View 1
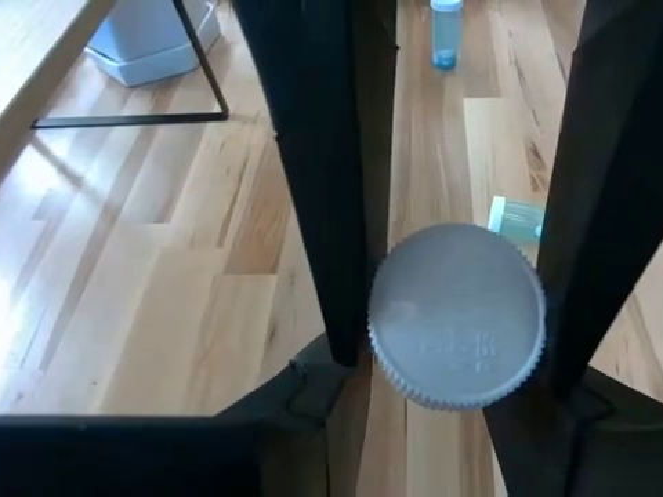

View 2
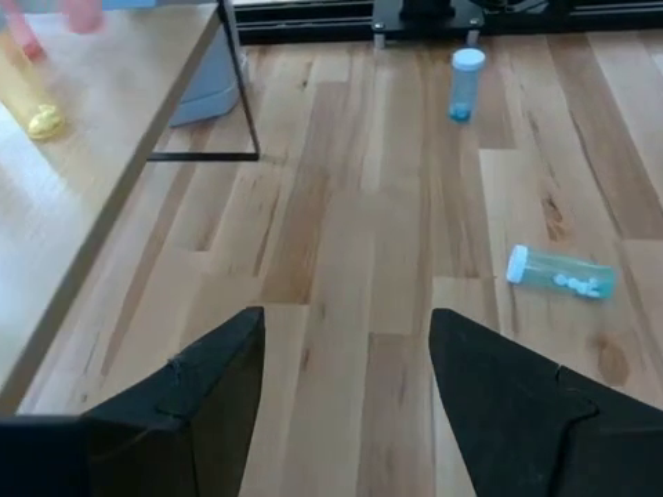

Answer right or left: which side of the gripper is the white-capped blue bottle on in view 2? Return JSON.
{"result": "right"}
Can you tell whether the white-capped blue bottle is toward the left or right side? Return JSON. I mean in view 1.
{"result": "right"}
